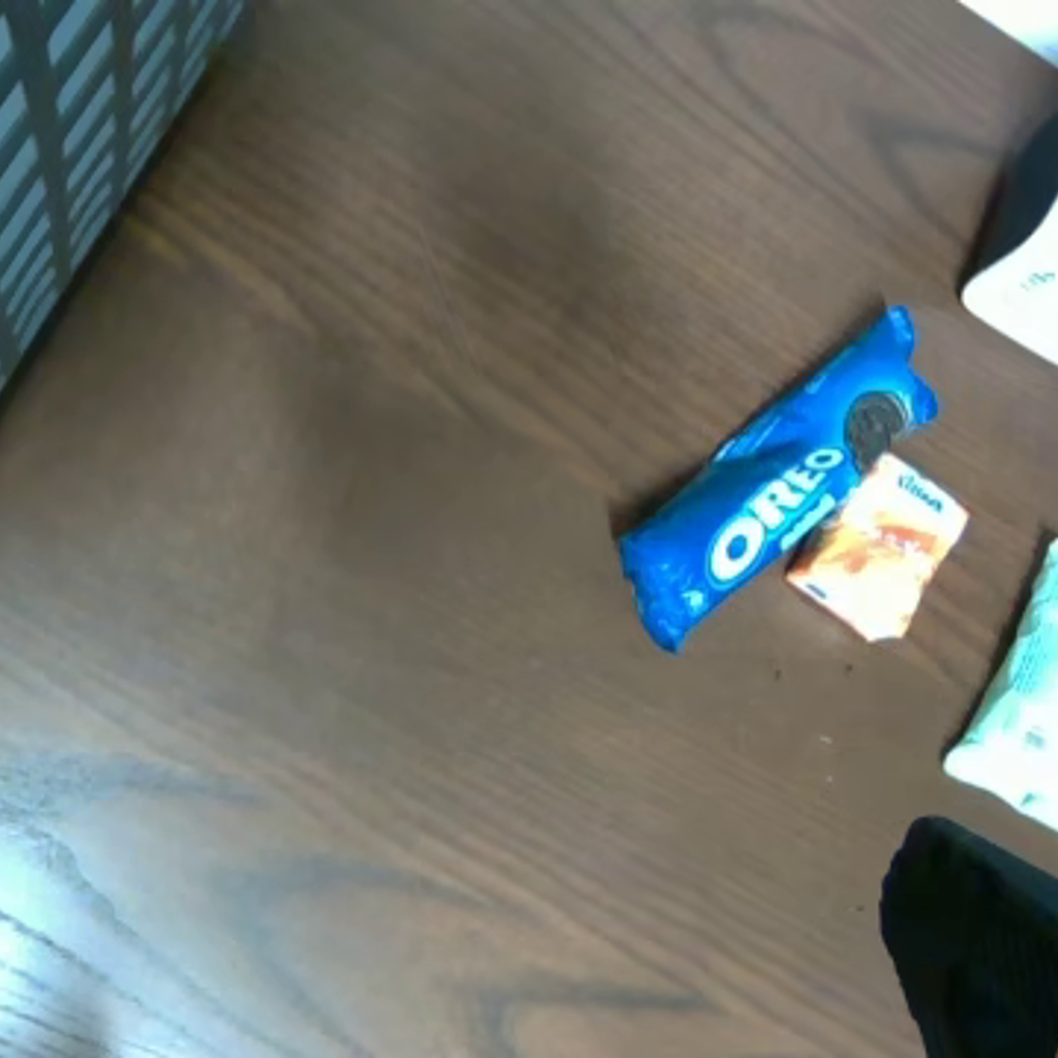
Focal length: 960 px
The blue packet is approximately 5.6cm in width.
